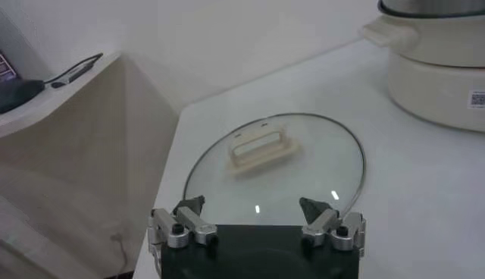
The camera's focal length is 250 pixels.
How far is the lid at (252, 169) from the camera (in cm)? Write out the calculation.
Real size ≈ 28.2 cm
Endpoints: (192, 169), (364, 169)
Size in the image = 364 - 192 = 172 px
Distance = focal length · real size / size in the image = 250 · 28.2 / 172 = 41.0 cm
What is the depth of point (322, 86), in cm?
53.0
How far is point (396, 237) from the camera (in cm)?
25.2
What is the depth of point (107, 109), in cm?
70.8
